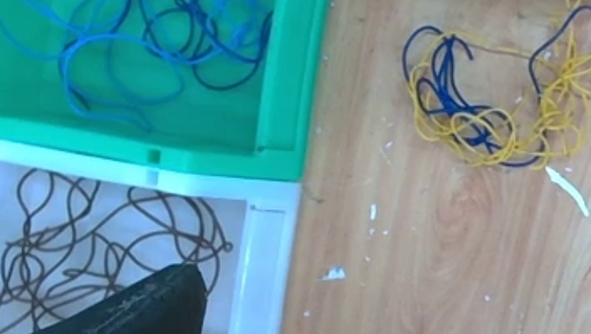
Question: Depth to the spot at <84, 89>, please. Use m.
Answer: 0.444 meters

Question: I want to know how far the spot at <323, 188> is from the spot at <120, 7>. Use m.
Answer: 0.155 meters

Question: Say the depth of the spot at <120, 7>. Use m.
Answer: 0.436 meters

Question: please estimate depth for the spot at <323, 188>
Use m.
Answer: 0.410 meters

